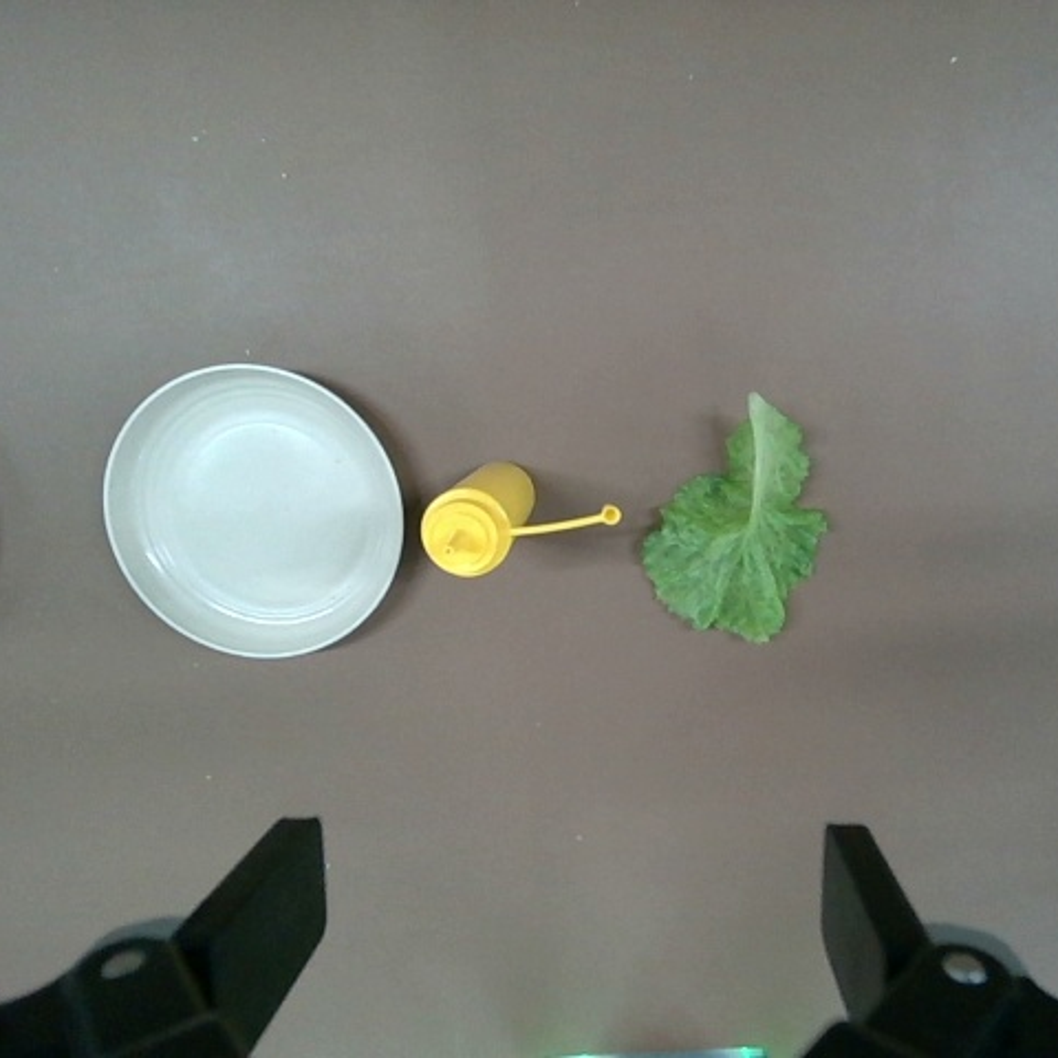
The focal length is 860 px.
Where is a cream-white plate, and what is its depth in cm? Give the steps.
Location: (252, 494)
Edges: (144, 401), (363, 619)
Span in the image = sqrt((363 - 144)^2 + (619 - 401)^2) = 309 px
Actual span: about 19.9 cm
Distance from the camera = focal length * actual span / span in the image = 860 * 19.9 / 309 = 55.4 cm
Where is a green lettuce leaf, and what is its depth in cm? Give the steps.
Location: (728, 552)
Edges: (684, 618), (807, 458)
Span in the image = sqrt((807 - 684)^2 + (618 - 458)^2) = 202 px
Actual span: about 14.0 cm
Distance from the camera = focal length * actual span / span in the image = 860 * 14.0 / 202 = 59.6 cm
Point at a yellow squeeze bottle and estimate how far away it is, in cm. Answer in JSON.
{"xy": [472, 523], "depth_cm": 43.6}
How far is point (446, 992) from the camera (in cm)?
66.8
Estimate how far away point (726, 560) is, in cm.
58.3
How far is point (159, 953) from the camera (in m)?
0.11
